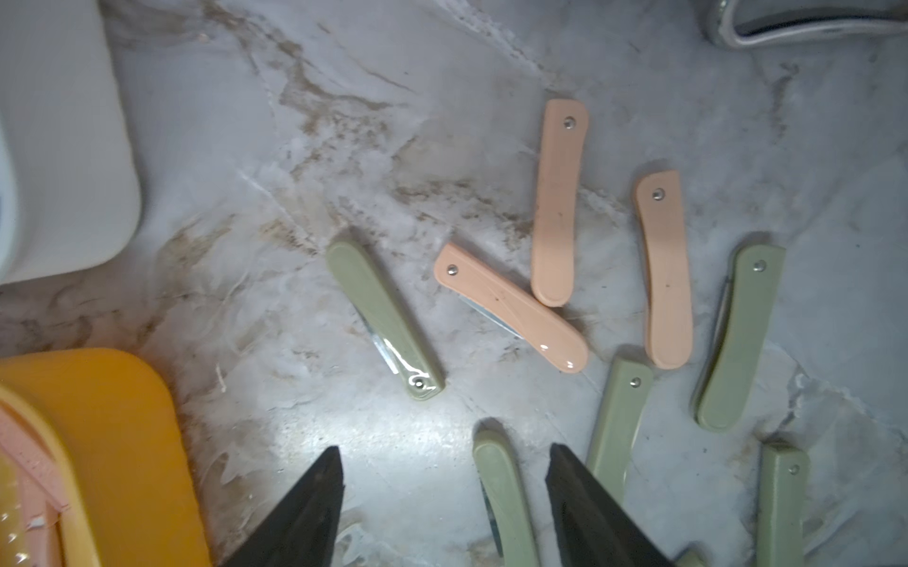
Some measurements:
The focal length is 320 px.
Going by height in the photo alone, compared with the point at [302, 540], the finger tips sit higher.
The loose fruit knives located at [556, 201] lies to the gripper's right.
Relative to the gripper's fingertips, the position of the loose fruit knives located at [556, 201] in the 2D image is higher.
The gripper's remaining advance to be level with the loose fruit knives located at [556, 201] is 0.103 metres.
